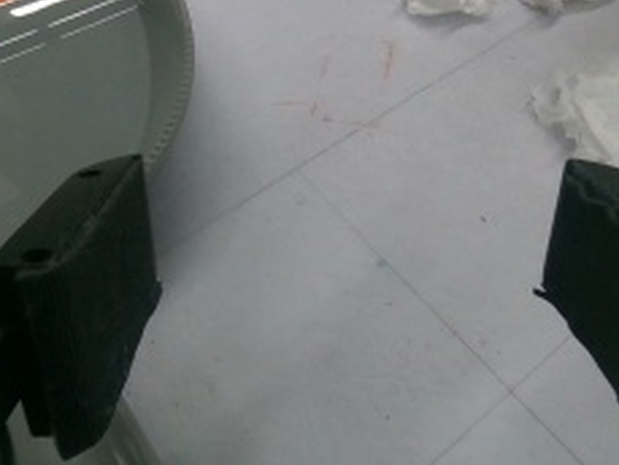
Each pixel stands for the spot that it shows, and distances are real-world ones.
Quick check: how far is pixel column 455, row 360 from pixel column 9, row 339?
11.5 centimeters
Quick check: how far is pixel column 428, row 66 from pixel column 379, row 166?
5.0 centimeters
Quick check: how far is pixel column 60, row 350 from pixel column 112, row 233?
2.0 centimeters
